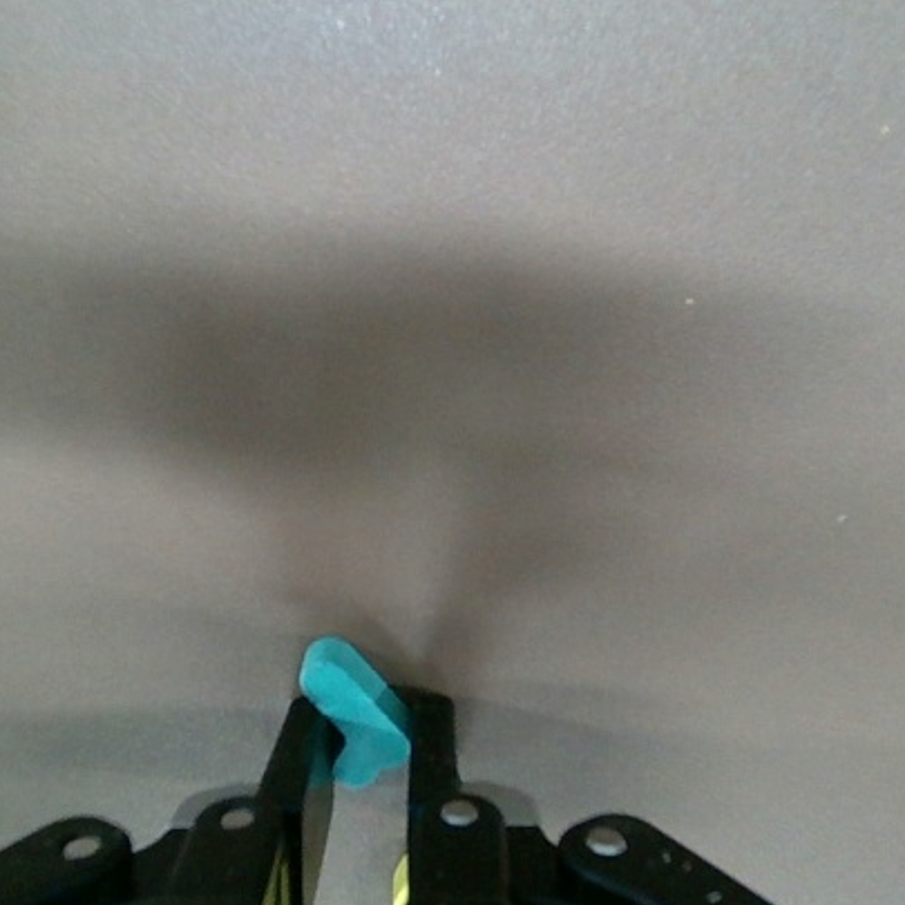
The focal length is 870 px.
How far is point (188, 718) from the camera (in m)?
0.156
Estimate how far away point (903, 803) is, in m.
0.169
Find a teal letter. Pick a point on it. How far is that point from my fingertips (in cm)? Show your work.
Where the fingertips would meet: at (368, 748), depth ≈ 16.4 cm
Teal letter: at (349, 711), depth ≈ 14.9 cm
Forward = object depth − fingertip depth = 14.9 − 16.4 = -1.5 cm
Right of the fingertips ≈ -0.2 cm
Down from the fingertips ≈ -1.2 cm
Distance = √(forward² + right² + down²) = √((-1.5)² + (-0.2)² + (-1.2)²) = 1.9 cm
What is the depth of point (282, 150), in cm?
12.6
